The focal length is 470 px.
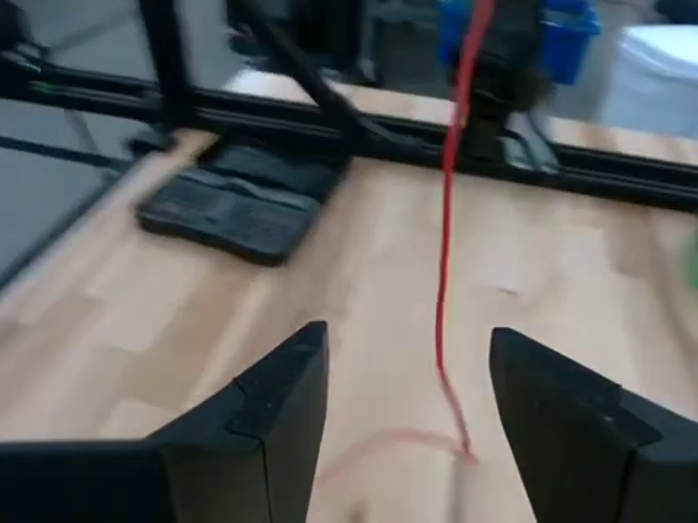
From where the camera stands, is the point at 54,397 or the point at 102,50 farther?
the point at 102,50

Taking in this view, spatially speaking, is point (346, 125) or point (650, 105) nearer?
point (346, 125)

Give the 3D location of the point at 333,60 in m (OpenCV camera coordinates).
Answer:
(-0.073, -0.997, 2.333)

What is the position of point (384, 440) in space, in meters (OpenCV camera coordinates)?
(0.023, 0.116, 0.302)

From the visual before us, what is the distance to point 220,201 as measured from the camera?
44.6 centimetres

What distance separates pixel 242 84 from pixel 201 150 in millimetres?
194

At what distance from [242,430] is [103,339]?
339mm

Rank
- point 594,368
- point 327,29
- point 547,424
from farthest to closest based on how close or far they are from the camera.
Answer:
point 327,29
point 594,368
point 547,424

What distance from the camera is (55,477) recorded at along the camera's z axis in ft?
0.116

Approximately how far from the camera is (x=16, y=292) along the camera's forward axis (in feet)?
1.257

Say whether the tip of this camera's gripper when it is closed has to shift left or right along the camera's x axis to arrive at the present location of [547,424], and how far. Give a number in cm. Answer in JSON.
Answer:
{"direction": "right", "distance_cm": 1.8}

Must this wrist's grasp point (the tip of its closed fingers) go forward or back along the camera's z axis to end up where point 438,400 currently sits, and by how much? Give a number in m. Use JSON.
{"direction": "forward", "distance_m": 0.215}

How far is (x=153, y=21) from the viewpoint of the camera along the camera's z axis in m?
0.497

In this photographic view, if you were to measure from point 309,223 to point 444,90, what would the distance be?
2.070 meters

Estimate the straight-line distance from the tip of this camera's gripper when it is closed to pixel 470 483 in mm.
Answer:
218

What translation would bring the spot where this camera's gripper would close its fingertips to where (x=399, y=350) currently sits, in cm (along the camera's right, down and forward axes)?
(2.3, 4.8, 24.4)

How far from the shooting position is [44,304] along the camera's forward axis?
1.231 ft

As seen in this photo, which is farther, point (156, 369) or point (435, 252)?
point (435, 252)

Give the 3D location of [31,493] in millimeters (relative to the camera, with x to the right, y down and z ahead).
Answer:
(-24, 17, 36)

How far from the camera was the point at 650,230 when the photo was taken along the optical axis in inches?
18.40

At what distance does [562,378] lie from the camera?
0.077 metres

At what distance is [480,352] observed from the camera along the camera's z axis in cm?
35.4

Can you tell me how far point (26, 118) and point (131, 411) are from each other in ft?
7.383

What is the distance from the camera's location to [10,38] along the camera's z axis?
1.911 ft

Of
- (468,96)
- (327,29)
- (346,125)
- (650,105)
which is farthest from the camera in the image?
(327,29)

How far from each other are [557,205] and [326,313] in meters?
0.284

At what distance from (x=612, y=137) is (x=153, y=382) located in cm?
60.3
